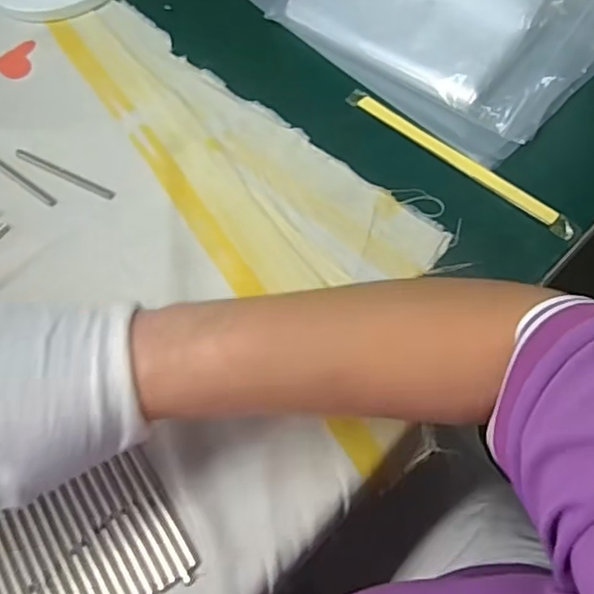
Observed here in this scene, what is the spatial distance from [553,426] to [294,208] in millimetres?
250

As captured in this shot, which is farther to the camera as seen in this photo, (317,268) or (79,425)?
(317,268)

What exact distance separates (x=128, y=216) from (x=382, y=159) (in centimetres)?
18.6

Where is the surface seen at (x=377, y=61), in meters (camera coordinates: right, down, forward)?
(0.064, -0.188, 0.468)

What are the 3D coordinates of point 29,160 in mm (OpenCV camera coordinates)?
(-198, -111, 509)

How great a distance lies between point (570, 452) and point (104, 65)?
46.4cm

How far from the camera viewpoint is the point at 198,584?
1.233 ft

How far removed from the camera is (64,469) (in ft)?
1.040

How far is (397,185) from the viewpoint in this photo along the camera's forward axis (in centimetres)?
43.5

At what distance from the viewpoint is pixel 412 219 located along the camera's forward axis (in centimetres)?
42.0

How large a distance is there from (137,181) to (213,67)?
0.114 meters

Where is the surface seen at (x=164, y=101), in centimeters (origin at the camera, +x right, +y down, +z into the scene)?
(-10.2, -15.9, 50.3)

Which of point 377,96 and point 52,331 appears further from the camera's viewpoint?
point 377,96

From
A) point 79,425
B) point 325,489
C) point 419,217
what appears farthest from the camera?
point 419,217

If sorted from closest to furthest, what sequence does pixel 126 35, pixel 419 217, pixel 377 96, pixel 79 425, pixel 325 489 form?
pixel 79 425, pixel 325 489, pixel 419 217, pixel 377 96, pixel 126 35

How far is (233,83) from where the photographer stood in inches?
19.56

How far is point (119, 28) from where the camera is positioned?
21.32 inches

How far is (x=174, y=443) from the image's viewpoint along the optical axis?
398mm

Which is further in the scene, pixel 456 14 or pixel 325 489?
pixel 456 14

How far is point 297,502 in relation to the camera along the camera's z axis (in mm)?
379

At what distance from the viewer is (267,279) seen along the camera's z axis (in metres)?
0.427

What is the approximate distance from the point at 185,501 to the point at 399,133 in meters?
0.273

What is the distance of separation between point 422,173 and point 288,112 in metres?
0.120
